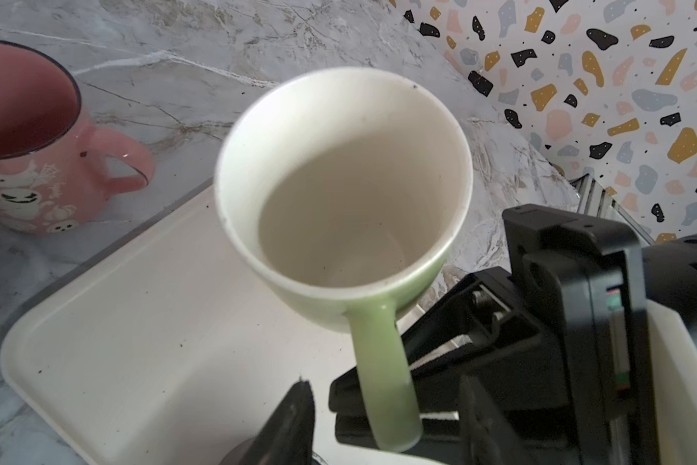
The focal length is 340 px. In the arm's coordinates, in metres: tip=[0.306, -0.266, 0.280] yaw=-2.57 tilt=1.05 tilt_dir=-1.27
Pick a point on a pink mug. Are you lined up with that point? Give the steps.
Pink mug: at (5, 132)
Where the gripper would land if it went straight down: (384, 404)
Offset right in the image ≈ -0.224 m
Offset up in the image ≈ 0.177 m
Image right, in the arm's axes = (cos(yaw), sin(yaw)) = (cos(-2.57), sin(-2.57)) = (-0.841, -0.541)
Image up, in the arm's axes = (-sin(yaw), cos(yaw)) = (0.541, -0.841)
Move = offset right · image right + offset up · image up = -0.224 · (-0.841, -0.541) + 0.177 · (0.541, -0.841) = (0.284, -0.028) m
Target = tip + move = (0.306, -0.266) + (0.284, -0.028) = (0.590, -0.294) m
Length of the move = √(0.284² + (-0.028)²) = 0.285 m
Lined up (within 0.02 m)? 0.285 ≥ 0.02, so no
